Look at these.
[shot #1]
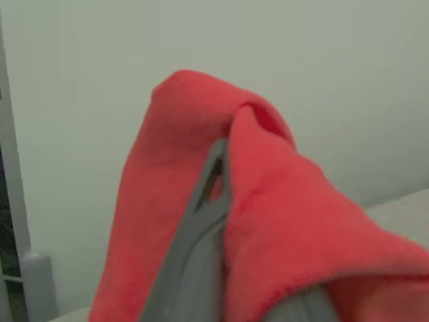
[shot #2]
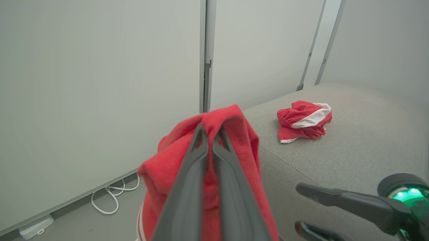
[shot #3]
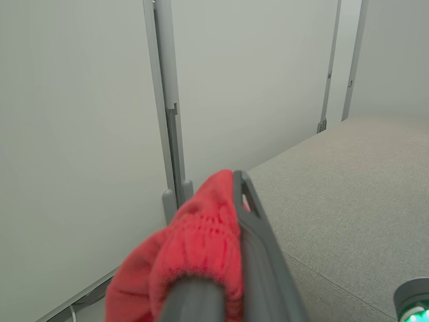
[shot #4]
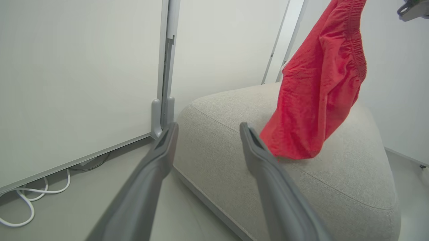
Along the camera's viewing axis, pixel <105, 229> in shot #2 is 55.7 centimeters out.
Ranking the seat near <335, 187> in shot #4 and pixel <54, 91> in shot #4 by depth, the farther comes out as pixel <54, 91> in shot #4.
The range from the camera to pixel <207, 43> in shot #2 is 70.1 centimeters.
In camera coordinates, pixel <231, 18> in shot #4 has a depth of 83.6 centimeters.
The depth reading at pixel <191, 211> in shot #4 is 53.8 centimeters.
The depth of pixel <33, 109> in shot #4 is 39.8 centimeters.
